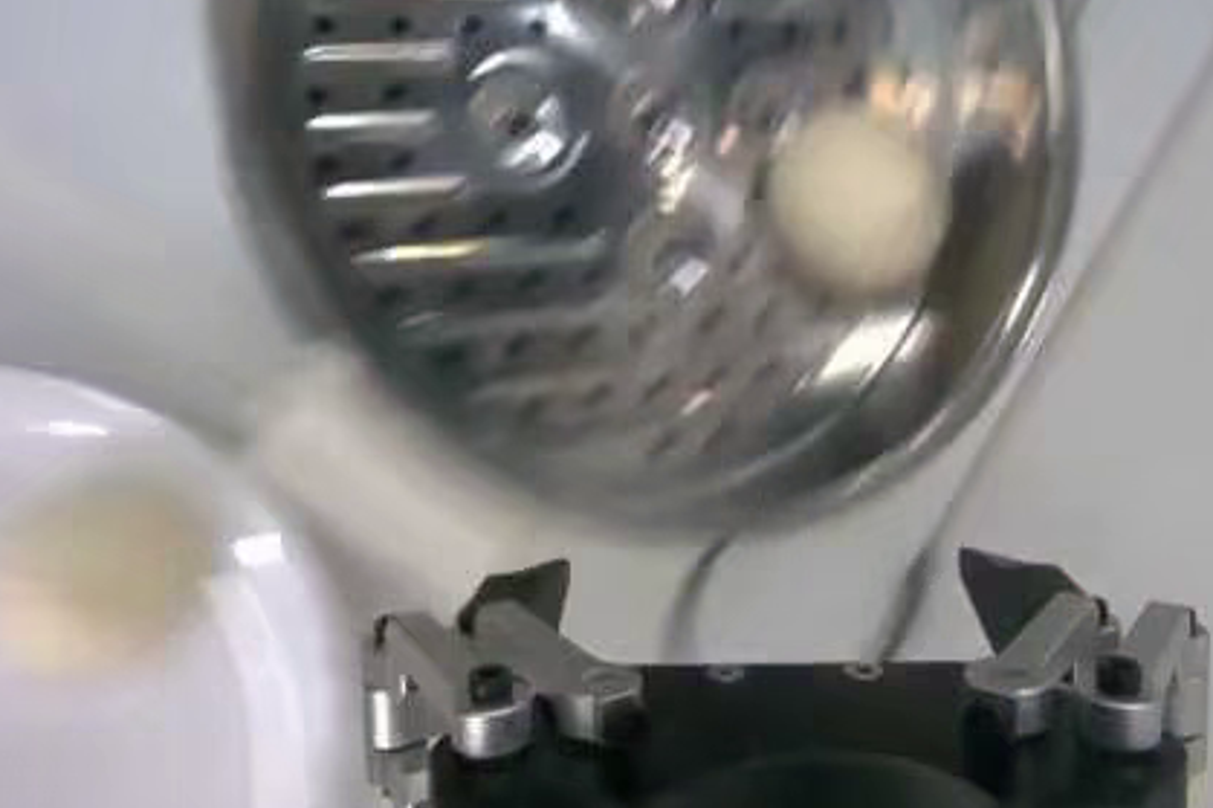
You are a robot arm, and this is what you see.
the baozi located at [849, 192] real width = 63 mm
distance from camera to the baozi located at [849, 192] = 356 mm
